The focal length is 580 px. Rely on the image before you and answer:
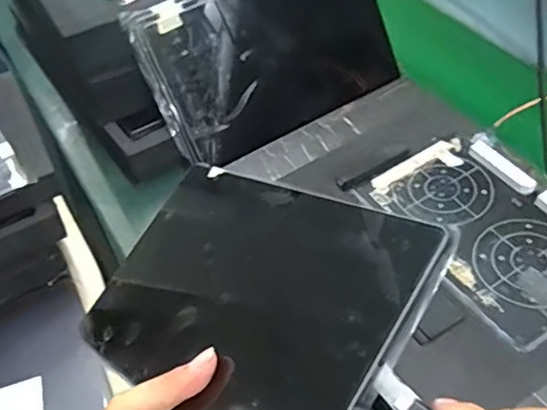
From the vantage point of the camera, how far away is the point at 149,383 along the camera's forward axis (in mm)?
335

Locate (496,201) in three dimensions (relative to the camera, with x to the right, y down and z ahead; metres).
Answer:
(0.199, -0.003, 0.510)

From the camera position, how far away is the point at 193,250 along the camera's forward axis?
1.377ft

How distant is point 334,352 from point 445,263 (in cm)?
7.4

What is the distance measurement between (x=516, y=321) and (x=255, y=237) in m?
0.213

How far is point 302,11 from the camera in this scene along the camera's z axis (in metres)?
0.617

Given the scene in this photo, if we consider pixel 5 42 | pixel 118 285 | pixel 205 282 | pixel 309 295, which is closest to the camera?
pixel 309 295

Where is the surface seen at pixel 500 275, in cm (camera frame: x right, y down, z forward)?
(18.4, 5.7, 46.0)

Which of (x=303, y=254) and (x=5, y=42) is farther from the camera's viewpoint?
(x=5, y=42)

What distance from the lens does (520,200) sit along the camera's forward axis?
50.7cm

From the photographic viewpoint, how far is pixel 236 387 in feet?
1.083

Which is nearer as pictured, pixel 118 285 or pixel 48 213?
pixel 118 285

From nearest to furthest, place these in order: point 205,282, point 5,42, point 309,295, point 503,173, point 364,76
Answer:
point 309,295
point 205,282
point 503,173
point 364,76
point 5,42

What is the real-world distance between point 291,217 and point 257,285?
0.050 metres

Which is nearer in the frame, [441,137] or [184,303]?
[184,303]

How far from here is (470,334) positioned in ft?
1.414

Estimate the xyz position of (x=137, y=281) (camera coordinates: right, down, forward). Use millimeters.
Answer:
(-103, 59, 441)

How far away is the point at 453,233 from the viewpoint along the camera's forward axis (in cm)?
30.3

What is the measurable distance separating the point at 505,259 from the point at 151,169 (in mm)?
356

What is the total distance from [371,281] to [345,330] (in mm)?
31

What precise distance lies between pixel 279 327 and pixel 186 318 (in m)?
0.078

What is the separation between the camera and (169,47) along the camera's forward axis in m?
0.564

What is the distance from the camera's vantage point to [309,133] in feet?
1.968
